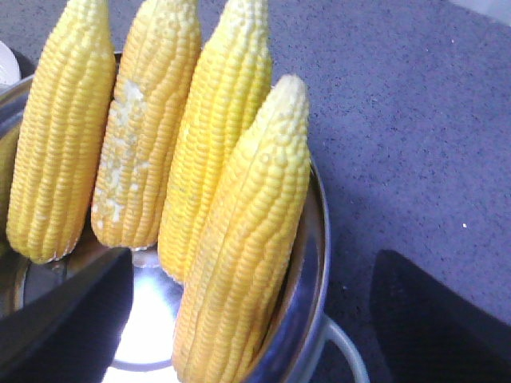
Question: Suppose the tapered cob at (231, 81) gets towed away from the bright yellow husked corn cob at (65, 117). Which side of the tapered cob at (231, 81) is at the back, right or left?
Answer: left

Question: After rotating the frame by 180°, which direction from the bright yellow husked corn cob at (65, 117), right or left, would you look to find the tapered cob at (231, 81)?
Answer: left

